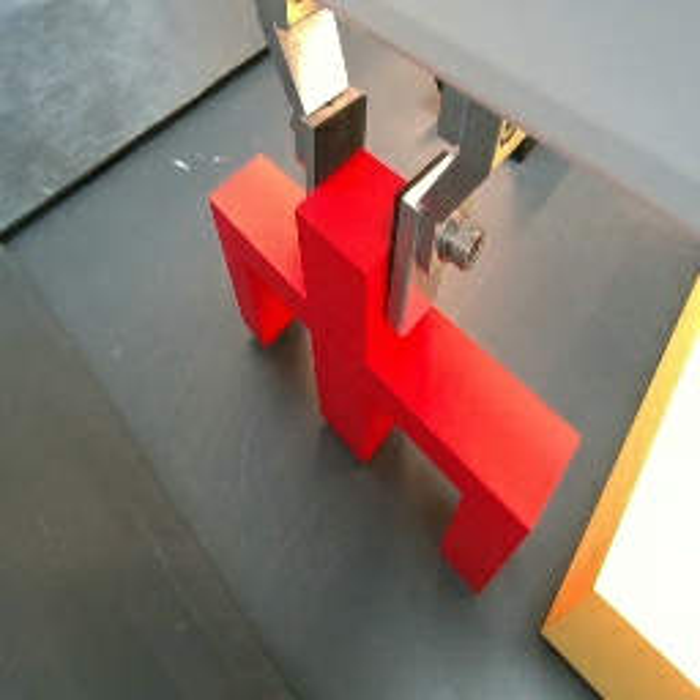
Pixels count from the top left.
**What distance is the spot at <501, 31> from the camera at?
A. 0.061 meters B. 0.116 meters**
A.

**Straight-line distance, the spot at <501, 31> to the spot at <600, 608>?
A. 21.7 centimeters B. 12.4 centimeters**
B.

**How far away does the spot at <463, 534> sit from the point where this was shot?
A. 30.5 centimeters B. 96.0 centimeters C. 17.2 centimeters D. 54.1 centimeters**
C.

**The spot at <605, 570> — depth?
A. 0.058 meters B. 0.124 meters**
B.

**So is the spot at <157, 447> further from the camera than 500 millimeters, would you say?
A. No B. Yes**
A.

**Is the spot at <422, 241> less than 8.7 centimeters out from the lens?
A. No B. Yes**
A.

